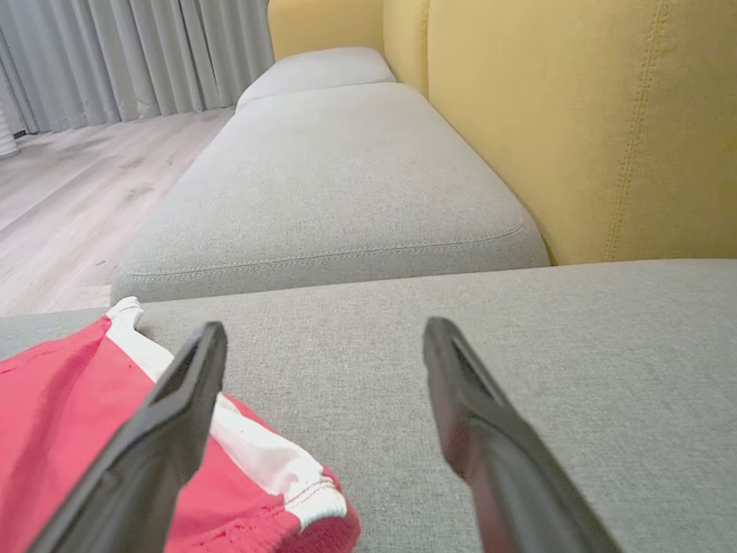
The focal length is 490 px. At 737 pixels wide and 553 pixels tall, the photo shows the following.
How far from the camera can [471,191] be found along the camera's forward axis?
67.2cm

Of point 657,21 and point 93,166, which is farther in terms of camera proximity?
point 93,166

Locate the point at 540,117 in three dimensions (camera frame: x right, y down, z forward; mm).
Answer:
(219, -204, 659)

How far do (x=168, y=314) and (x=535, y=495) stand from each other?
39.6cm

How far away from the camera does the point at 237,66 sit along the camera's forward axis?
3466 millimetres

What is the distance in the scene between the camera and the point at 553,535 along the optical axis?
63 mm

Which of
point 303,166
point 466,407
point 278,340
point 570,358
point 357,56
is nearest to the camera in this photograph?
point 466,407

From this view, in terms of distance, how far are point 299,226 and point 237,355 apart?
0.970 ft

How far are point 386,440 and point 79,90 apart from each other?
407.4 cm

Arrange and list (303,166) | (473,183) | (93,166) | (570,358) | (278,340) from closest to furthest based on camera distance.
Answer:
(570,358)
(278,340)
(473,183)
(303,166)
(93,166)

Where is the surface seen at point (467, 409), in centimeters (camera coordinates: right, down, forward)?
(1.7, 2.2, 8.3)

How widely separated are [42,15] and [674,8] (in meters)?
4.016

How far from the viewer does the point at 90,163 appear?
8.265ft

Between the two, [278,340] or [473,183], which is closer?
[278,340]

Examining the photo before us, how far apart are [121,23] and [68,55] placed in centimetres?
46.5

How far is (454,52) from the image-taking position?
1.141 metres

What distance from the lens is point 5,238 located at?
5.432ft

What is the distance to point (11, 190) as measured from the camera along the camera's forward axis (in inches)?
87.46

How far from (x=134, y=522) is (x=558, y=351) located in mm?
307

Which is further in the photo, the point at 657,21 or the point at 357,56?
the point at 357,56

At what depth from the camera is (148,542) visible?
6.4 cm

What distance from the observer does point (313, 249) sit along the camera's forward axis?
584 mm

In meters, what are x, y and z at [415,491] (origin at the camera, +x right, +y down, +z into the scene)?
(0.023, 0.105, 0.236)
